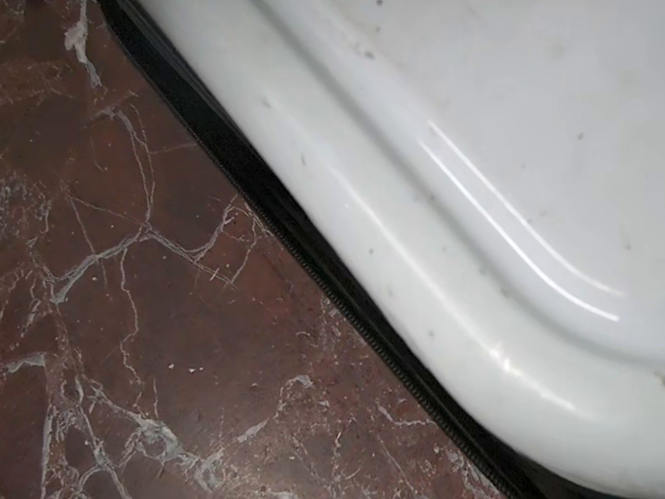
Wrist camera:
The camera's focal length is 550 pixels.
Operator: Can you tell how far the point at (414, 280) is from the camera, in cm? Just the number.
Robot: 10.1
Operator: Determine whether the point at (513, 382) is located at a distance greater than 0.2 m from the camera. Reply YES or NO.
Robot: NO
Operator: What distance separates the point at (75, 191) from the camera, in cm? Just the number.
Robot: 47.4
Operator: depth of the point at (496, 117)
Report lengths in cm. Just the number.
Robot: 10.2
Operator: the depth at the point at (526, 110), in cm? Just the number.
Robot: 10.0
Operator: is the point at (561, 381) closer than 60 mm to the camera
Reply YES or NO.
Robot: NO
